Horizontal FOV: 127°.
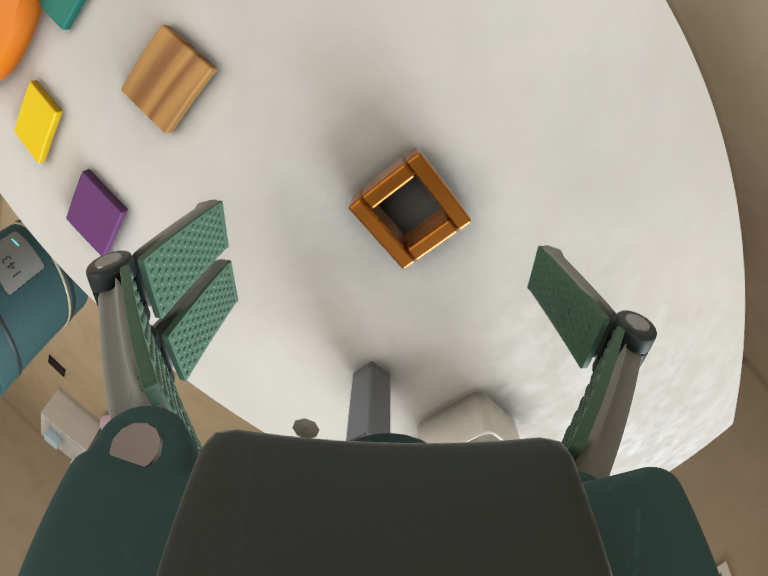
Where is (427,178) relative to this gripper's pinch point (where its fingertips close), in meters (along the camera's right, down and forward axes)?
(0.025, -0.045, 0.007)

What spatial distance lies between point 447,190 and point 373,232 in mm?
49

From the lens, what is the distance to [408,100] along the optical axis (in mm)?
183

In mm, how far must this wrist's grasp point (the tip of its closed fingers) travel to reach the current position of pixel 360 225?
57

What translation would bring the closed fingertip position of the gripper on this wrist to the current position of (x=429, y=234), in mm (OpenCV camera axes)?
(28, -16, 25)

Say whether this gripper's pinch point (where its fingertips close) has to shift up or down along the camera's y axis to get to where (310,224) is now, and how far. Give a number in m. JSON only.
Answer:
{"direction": "up", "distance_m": 0.027}

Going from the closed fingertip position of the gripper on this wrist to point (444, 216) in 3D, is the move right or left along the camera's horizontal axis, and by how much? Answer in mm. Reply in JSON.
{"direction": "right", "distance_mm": 37}

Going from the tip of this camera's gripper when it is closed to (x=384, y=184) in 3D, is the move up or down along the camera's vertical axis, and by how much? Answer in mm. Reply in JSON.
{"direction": "up", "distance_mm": 42}

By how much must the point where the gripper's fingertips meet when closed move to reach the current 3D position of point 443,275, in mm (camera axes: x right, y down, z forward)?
(43, 6, 68)

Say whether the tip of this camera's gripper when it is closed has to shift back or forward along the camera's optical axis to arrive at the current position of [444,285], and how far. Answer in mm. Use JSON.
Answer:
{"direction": "forward", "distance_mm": 72}

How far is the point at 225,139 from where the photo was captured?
193mm

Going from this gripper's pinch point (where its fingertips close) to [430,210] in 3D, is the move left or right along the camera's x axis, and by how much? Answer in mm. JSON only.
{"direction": "right", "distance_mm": 31}

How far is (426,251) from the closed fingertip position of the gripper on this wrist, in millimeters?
41

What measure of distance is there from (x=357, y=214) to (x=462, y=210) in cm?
6.0

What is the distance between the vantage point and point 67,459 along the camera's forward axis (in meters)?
2.530

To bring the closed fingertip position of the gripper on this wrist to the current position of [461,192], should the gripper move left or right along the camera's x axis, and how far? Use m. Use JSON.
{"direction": "right", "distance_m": 0.051}

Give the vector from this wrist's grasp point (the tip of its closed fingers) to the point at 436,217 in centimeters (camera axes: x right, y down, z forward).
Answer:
(3.4, -2.9, 3.5)

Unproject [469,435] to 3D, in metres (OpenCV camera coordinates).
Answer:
(0.073, 0.125, 0.269)

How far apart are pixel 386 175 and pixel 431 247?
5.0 cm

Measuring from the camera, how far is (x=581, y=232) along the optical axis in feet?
0.732
